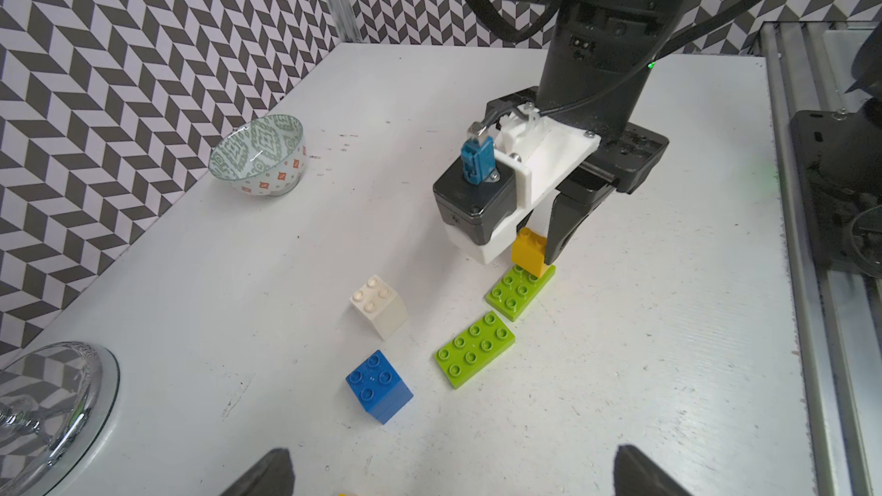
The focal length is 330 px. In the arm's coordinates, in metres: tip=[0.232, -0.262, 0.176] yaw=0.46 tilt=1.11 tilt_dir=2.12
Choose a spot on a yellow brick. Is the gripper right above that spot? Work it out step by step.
Yellow brick: pixel (533, 265)
Spot straight below the gripper: (476, 494)
Offset right in the image ≈ 0.063 m
Offset up in the image ≈ 0.150 m
Image right, in the arm's axes = (cos(yaw), sin(yaw)) = (cos(0.46), sin(0.46)) = (0.896, 0.444)
Image up, in the arm's axes = (-sin(yaw), cos(yaw)) = (-0.444, 0.896)
Move = offset right × image right + offset up × image up = 0.063 × (0.896, 0.444) + 0.150 × (-0.444, 0.896) = (-0.010, 0.162) m
New position = tip + move = (0.232, -0.262) + (-0.010, 0.162) = (0.222, -0.100) m
Distance to move = √((-0.010)² + 0.162²) = 0.162 m
Lined up (within 0.02 m)? 0.162 ≥ 0.02, so no
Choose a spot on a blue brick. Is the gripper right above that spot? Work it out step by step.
Blue brick: pixel (381, 391)
Spot straight below the gripper: (476, 494)
Offset right in the image ≈ -0.057 m
Offset up in the image ≈ 0.055 m
Image right, in the arm's axes = (cos(yaw), sin(yaw)) = (cos(0.46), sin(0.46)) = (0.896, 0.444)
Image up, in the arm's axes = (-sin(yaw), cos(yaw)) = (-0.444, 0.896)
Move = offset right × image right + offset up × image up = -0.057 × (0.896, 0.444) + 0.055 × (-0.444, 0.896) = (-0.075, 0.024) m
New position = tip + move = (0.232, -0.262) + (-0.075, 0.024) = (0.157, -0.238) m
Distance to move = √((-0.075)² + 0.024²) = 0.079 m
Lined up (within 0.02 m)? 0.079 ≥ 0.02, so no
